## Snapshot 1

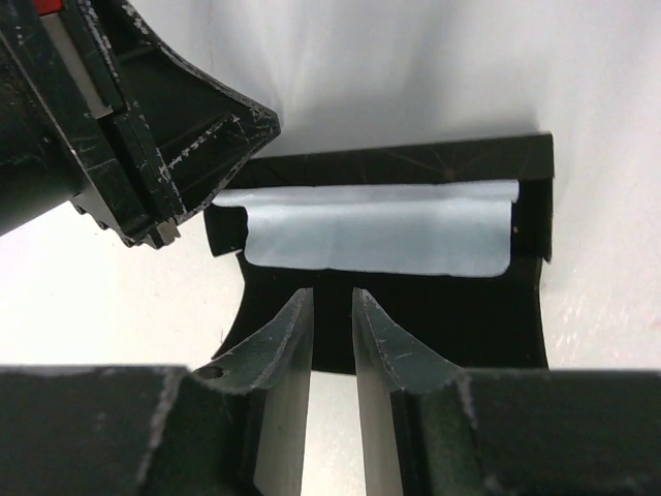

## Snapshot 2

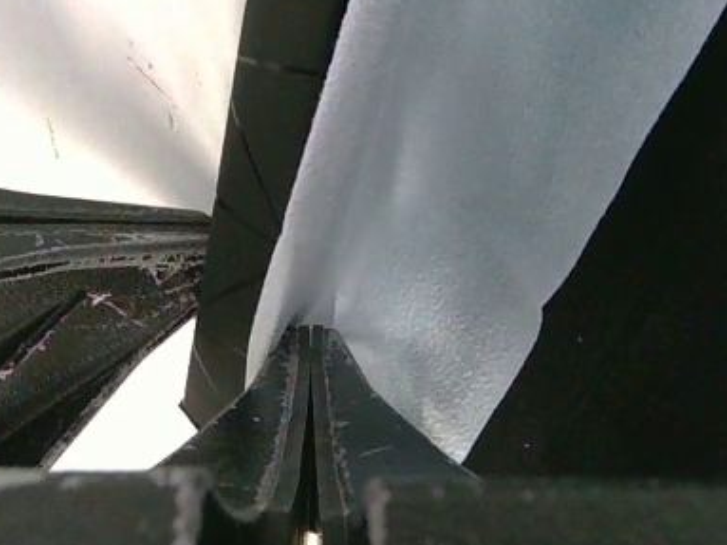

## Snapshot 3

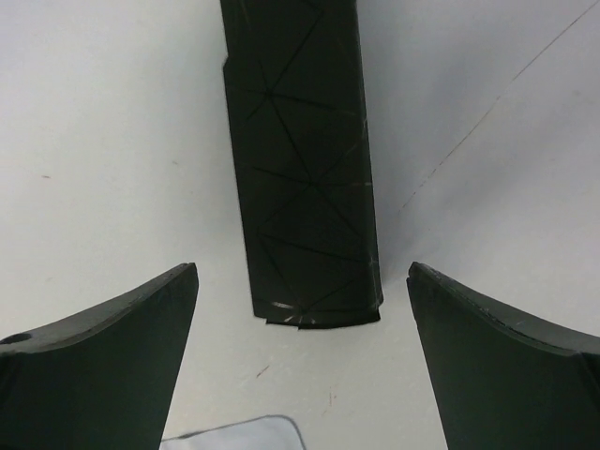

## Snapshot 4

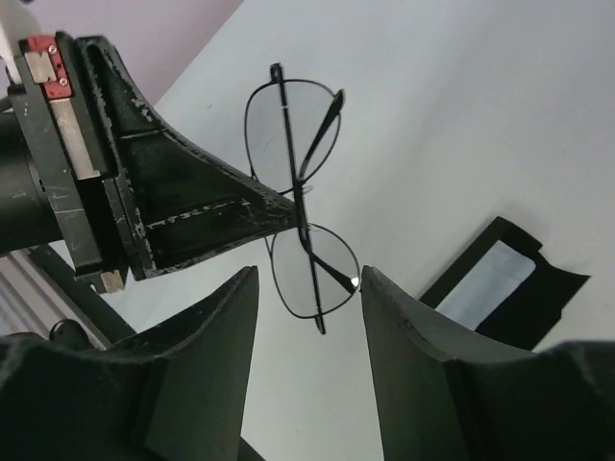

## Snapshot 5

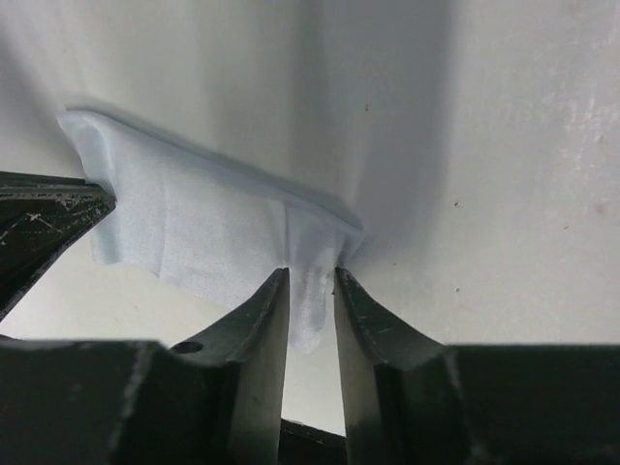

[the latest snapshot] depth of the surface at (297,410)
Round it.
I'd say 0.20 metres.
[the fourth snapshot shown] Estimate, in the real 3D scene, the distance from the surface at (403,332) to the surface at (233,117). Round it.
It comes to 0.55 metres.
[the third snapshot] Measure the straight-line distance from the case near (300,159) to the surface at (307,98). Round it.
It comes to 0.02 metres.
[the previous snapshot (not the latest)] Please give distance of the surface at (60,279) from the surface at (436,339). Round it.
It's about 0.63 metres.
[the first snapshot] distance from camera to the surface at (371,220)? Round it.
Roughly 0.21 metres.
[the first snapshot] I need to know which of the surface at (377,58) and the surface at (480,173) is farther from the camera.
The surface at (377,58) is further away.
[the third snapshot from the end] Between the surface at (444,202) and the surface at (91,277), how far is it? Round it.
roughly 0.19 metres
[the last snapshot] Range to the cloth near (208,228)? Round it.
Somewhere near 0.16 metres.
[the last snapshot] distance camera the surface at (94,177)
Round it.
I'd say 0.17 metres.
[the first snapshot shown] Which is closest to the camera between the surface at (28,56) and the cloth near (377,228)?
The nearer one is the surface at (28,56).
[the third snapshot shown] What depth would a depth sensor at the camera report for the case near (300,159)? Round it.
0.15 metres or so.
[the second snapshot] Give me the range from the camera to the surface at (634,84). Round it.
The camera is 0.10 metres from the surface at (634,84).
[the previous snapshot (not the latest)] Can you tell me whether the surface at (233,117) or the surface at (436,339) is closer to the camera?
The surface at (436,339) is in front.
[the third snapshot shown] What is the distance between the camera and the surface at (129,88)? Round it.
Roughly 0.18 metres.
